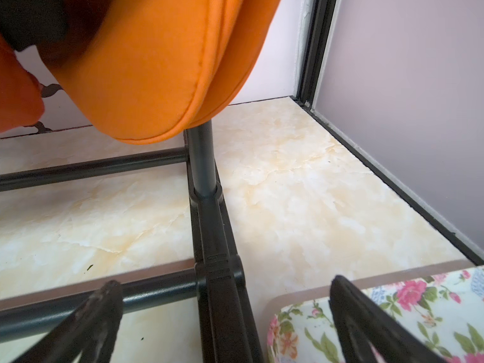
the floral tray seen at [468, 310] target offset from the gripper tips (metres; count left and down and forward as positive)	[-0.184, +0.078, +0.043]
